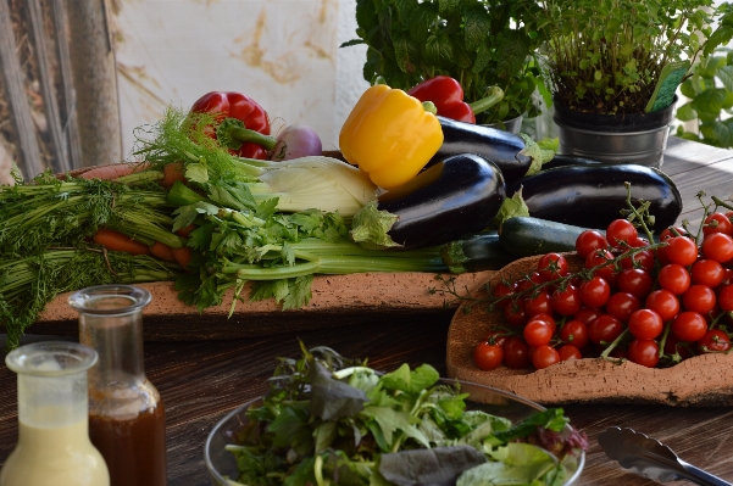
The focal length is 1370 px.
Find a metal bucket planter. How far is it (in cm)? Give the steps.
Location: (615, 135)
Edge pixels: (557, 133), (666, 138)
Size in pixels = √((666 - 557)² + (138 - 133)²) = 109 px
True size ≈ 13.2 cm
Depth = focal length × true size / size in pixels = 1370 × 13.2 / 109 = 165.9 cm
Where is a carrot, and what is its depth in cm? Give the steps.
Location: (112, 171)
Edge pixels: (79, 176), (146, 166)
Size in pixels = √((146 - 79)² + (176 - 166)²) = 68 px
True size ≈ 7.0 cm
Depth = focal length × true size / size in pixels = 1370 × 7.0 / 68 = 141.0 cm
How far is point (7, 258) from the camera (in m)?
1.262
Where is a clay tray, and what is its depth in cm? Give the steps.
Location: (272, 319)
Edge pixels: (27, 330), (492, 272)
Size in pixels = √((492 - 27)² + (330 - 272)²) = 469 px
True size ≈ 43.6 cm
Depth = focal length × true size / size in pixels = 1370 × 43.6 / 469 = 127.4 cm
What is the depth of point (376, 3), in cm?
180.0
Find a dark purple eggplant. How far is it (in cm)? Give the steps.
Location: (598, 194)
Edge pixels: (506, 191), (681, 197)
Size in pixels = √((681 - 506)² + (197 - 191)²) = 175 px
True size ≈ 18.5 cm
Depth = focal length × true size / size in pixels = 1370 × 18.5 / 175 = 144.8 cm
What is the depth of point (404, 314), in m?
1.302
